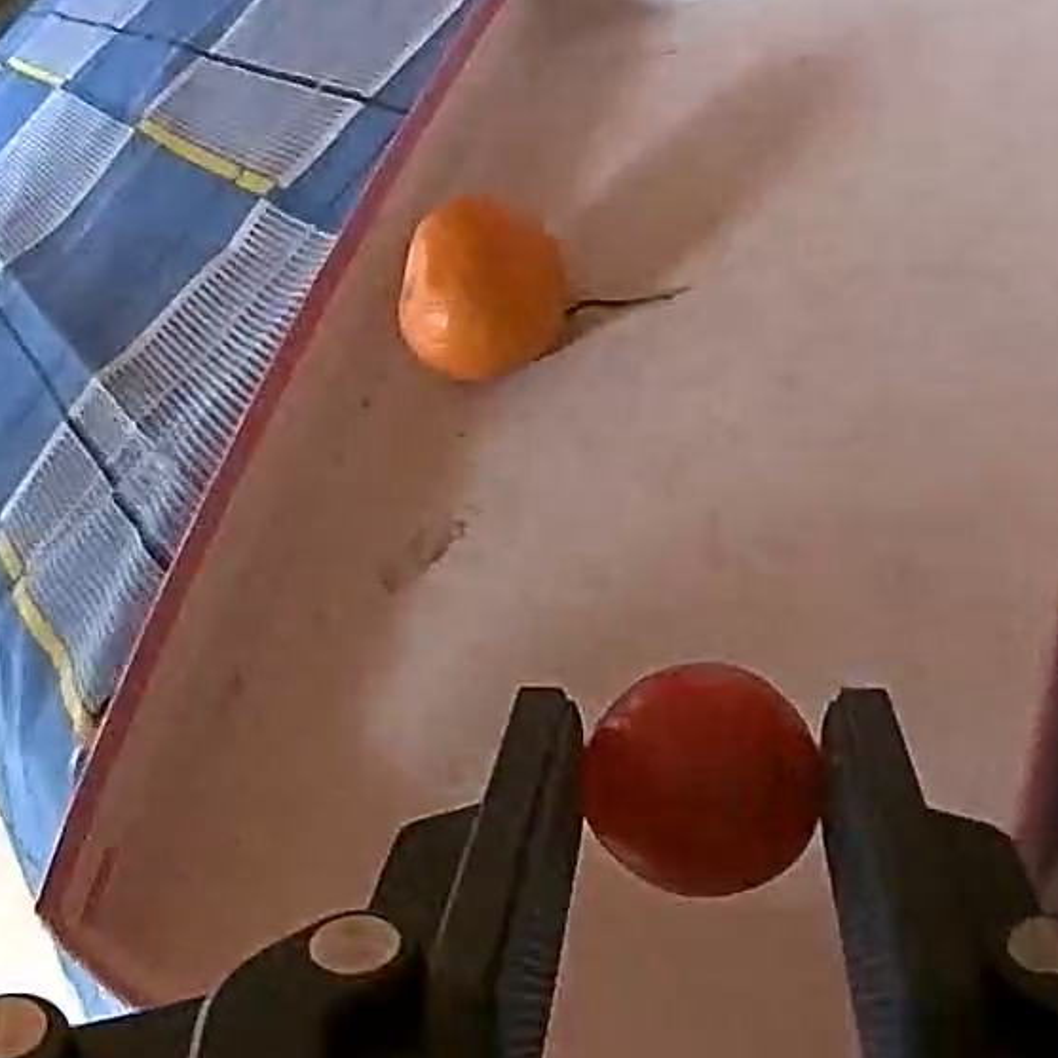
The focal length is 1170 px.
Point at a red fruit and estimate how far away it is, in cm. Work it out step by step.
Position in the image: (705, 777)
Endpoints: (620, 698), (788, 865)
Size in pixels = sqrt((788 - 620)**2 + (865 - 698)**2) = 237 px
Physical size ~ 2.5 cm
Distance = focal length * physical size / size in pixels = 1170 * 2.5 / 237 = 12.3 cm
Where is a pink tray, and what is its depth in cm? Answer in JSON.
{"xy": [832, 109], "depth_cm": 27.6}
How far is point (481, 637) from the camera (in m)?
0.231
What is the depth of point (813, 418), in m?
0.226
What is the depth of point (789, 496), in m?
0.218
